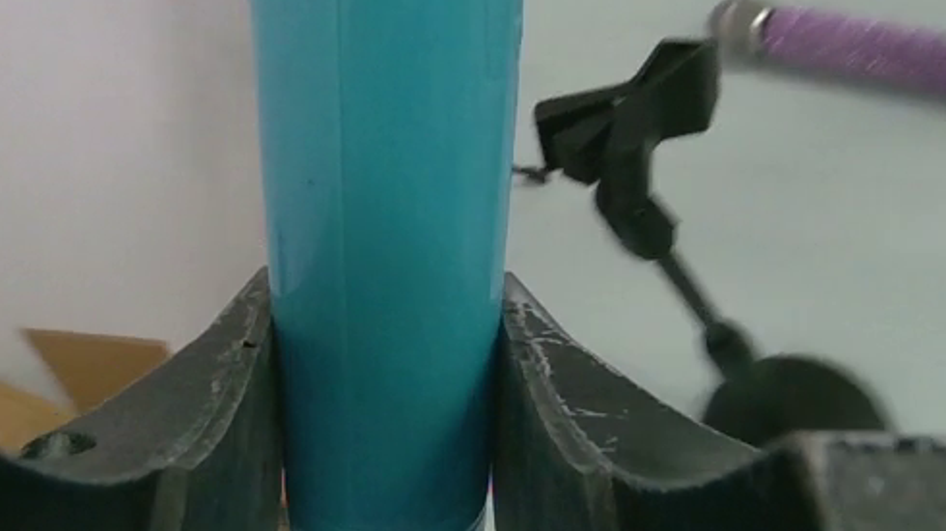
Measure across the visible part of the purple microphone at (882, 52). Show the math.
True size: about 4.4 cm
Edges: (876, 84), (888, 21)
Size in the image = sqrt((888 - 876)^2 + (84 - 21)^2) = 64 px
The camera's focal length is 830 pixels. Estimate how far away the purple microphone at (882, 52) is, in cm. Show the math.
Depth = focal length * true size / size in the image = 830 * 4.4 / 64 = 57.1 cm
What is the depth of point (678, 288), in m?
0.372
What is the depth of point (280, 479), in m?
0.116
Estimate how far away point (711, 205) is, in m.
0.622
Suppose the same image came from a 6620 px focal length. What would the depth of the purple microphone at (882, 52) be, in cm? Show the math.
Depth = focal length * true size / size in the image = 6620 * 4.4 / 64 = 455.1 cm
